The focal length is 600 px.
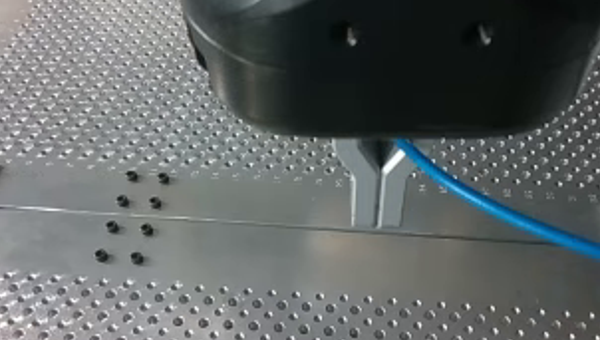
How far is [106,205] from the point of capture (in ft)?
1.847

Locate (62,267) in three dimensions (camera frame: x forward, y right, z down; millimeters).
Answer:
(520, -199, 82)

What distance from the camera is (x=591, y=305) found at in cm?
48.2

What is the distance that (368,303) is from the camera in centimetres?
49.4

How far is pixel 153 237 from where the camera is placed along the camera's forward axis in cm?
53.8

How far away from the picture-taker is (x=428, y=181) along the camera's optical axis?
57.4cm

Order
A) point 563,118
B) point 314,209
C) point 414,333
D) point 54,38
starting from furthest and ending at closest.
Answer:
point 54,38
point 563,118
point 314,209
point 414,333

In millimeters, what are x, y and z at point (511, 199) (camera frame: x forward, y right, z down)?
(557, 199, 28)

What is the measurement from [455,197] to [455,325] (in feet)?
0.430

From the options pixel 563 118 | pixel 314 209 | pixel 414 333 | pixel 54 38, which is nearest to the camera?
pixel 414 333

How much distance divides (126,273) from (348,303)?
0.617 ft

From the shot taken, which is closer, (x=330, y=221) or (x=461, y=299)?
(x=461, y=299)

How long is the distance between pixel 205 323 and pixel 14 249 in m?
0.183

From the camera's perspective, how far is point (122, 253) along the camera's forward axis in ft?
1.731

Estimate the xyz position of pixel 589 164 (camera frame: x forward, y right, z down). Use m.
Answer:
(0.584, 0.286, -0.006)

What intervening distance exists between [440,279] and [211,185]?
22.8 cm

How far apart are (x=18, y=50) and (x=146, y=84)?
0.538 ft

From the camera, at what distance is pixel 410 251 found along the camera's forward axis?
0.522m

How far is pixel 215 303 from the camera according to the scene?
0.493 metres

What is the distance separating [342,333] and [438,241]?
12.3 cm

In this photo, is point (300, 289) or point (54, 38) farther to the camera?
point (54, 38)

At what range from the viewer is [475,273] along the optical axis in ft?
1.656

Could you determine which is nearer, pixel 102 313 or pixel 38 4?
pixel 102 313
